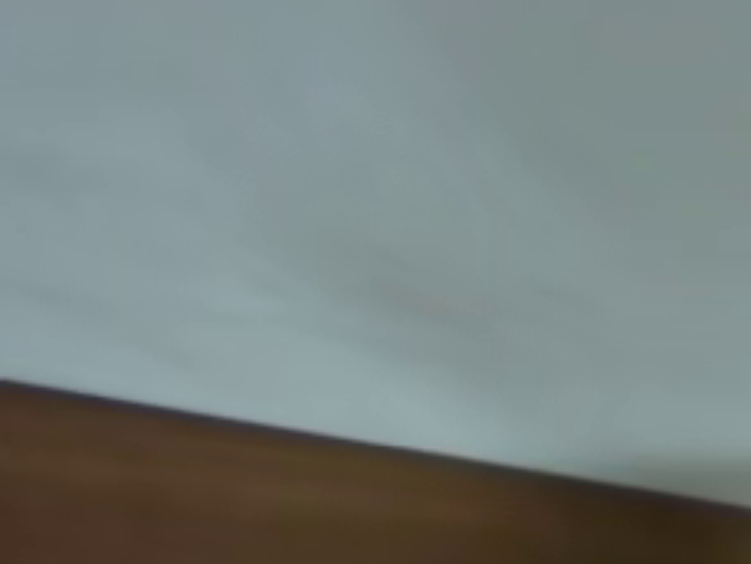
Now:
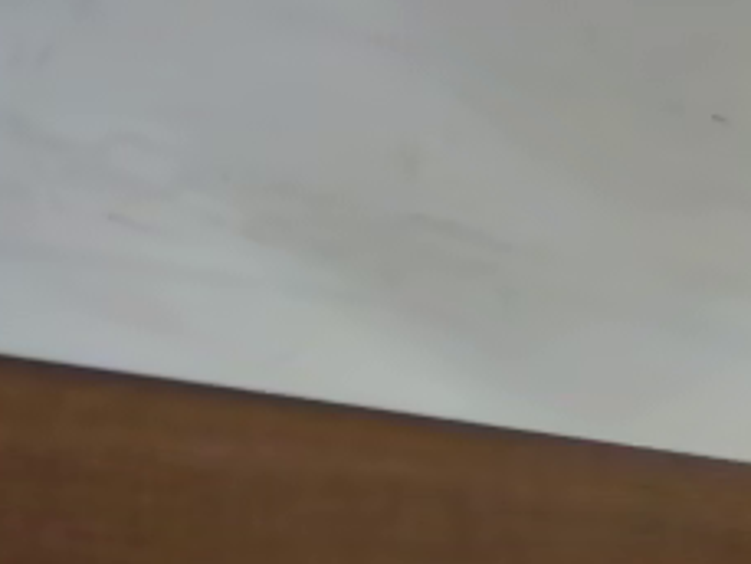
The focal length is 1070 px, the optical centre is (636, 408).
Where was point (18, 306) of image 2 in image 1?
[120, 353]
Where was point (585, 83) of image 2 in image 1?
[672, 170]
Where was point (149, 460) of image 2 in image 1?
[228, 500]
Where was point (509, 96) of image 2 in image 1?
[601, 180]
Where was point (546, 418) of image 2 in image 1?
[597, 467]
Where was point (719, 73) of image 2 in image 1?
out of view
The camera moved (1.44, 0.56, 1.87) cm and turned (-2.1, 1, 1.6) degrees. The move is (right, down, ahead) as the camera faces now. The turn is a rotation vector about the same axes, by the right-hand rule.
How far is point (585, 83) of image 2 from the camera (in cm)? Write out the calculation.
Same point in image 1: (672, 170)
Lens distortion: small
Without the rotation = (672, 170) rotated by (2.1, -1, -1.6) degrees = (646, 128)
Disparity in x = 646 − 585 = 61 px
Pixels from centre = 646 − 636 = 10 px
Depth = (focal length × move right − pixels from centre × move ahead) / disparity = (1070 × 1.44 − 10 × 1.87) / 61 = (1540.8 − 18.7) / 61 = 1522.1 / 61 = 25.0 cm
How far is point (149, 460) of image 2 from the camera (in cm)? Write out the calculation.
Same point in image 1: (228, 500)
Lens distortion: small
Without the rotation = (228, 500) rotated by (2.1, -1, -1.6) degrees = (210, 473)
Disparity in x = 210 − 149 = 61 px
Pixels from centre = 210 − 636 = -426 px
Depth = (focal length × move right − pixels from centre × move ahead) / disparity = (1070 × 1.44 − (-426) × 1.87) / 61 = (1540.8 − (-796.62)) / 61 = 2337.42 / 61 = 38.3 cm
